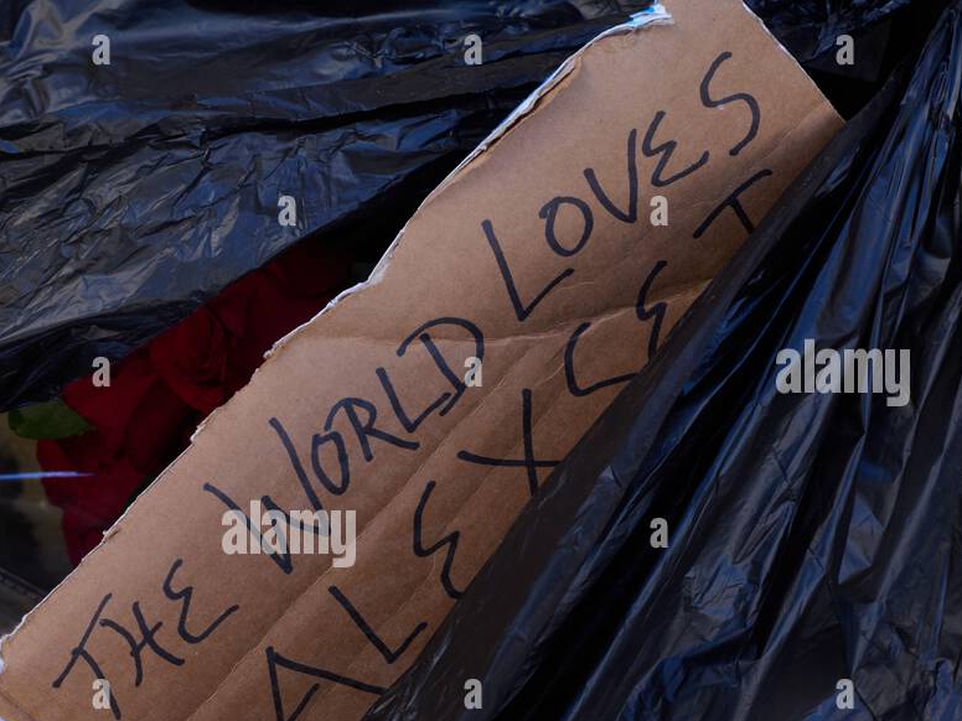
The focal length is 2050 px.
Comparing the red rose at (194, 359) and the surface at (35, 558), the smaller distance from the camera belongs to the red rose at (194, 359).
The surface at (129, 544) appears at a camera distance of 88.0 centimeters.
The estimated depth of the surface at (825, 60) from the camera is 88.0 centimeters.
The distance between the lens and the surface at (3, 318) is 90.3 centimeters.
